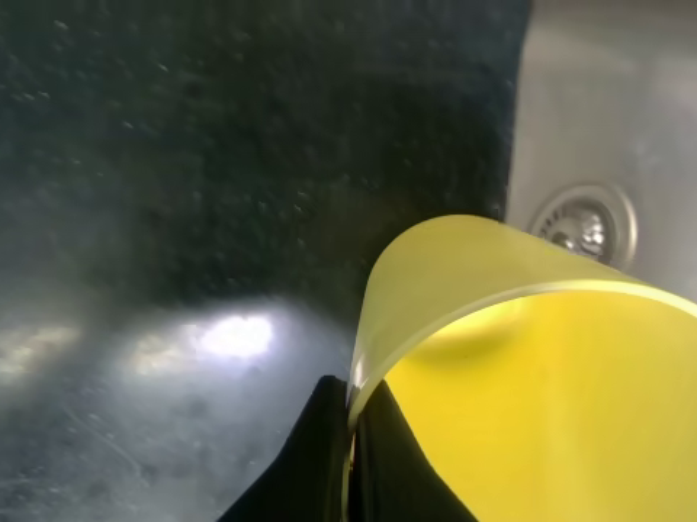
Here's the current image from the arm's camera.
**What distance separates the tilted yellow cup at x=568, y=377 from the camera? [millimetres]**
138

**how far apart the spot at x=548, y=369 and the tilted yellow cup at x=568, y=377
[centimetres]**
0.8

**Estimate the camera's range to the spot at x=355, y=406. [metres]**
0.080

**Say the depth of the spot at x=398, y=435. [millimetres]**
76

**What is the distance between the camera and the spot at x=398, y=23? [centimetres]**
14.9

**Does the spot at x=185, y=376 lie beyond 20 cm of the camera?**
no

